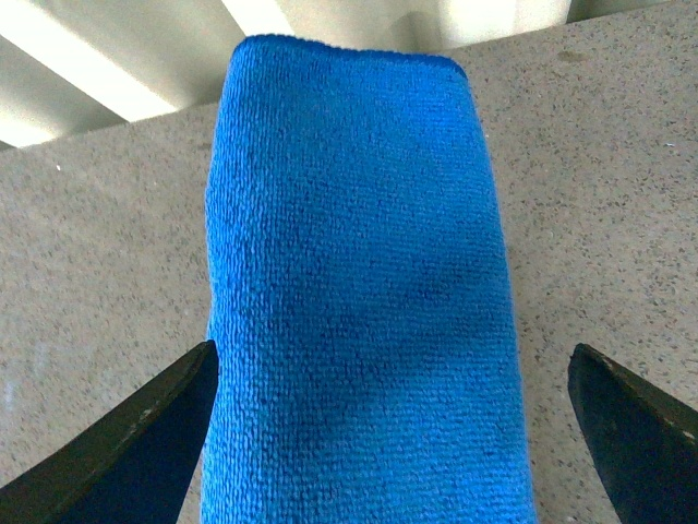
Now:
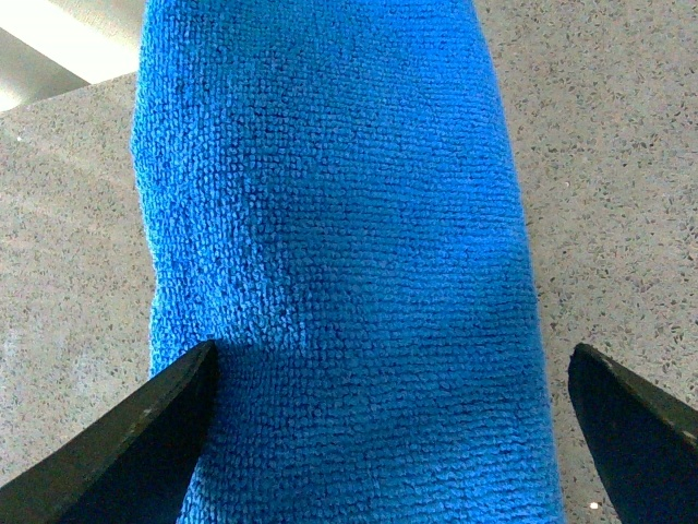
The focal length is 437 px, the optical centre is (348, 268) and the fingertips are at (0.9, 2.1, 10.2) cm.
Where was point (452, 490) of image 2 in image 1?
[445, 480]
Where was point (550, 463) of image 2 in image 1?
[523, 464]
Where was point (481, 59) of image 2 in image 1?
[478, 144]
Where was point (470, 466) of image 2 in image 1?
[460, 462]
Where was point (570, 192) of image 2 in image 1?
[554, 241]
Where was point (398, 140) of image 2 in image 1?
[411, 208]
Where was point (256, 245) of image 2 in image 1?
[306, 281]
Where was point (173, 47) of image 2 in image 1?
[246, 125]
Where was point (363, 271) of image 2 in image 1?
[379, 310]
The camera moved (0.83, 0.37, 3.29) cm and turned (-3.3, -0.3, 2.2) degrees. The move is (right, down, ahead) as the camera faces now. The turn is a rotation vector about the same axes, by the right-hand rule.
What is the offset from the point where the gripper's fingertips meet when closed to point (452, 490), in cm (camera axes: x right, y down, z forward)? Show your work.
Match in image 1: (445, 480)
Lens distortion: small
Corrected for the turn = (445, 480) rotated by (3.3, 0.3, -2.2) degrees = (452, 446)
Shift in y = 446 - 490 = -44 px
Pixels from centre = 446 - 268 = 178 px
Depth = (focal length × move down - pixels from centre × move ahead) / shift = (437 × 0.37 - 178 × 3.29) / (-44) = (161.69 - 585.62) / (-44) = -423.93 / (-44) = 9.6 cm
Right of the camera = (x - centre x) × depth / focal length = (452 - 348) × 9.6 / 437 = 2.3 cm
Down from the camera = (y - centre y) × depth / focal length = (490 - 268) × 9.6 / 437 = 4.9 cm
From the fingertips = (right, down, depth) - fingertips = (2.3, 4.9, 9.6) - (0.9, 2.1, 10.2) = (1.4, 2.8, -0.6) cm
Between the fingers? no
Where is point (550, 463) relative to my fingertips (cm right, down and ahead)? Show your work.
Match in image 1: (523, 464)
Lens distortion: small
Corrected for the turn = (523, 464) rotated by (3.3, 0.3, -2.2) degrees = (528, 428)
Shift in y = 428 - 463 = -35 px
Pixels from centre = 428 - 268 = 160 px
Depth = (focal length × move down - pixels from centre × move ahead) / shift = (437 × 0.37 - 160 × 3.29) / (-35) = (161.69 - 526.4) / (-35) = -364.71 / (-35) = 10.4 cm
Right of the camera = (x - centre x) × depth / focal length = (550 - 348) × 10.4 / 437 = 4.8 cm
Down from the camera = (y - centre y) × depth / focal length = (463 - 268) × 10.4 / 437 = 4.6 cm
From the fingertips = (right, down, depth) - fingertips = (4.8, 4.6, 10.4) - (0.9, 2.1, 10.2) = (3.9, 2.5, 0.2) cm
Between the fingers? no
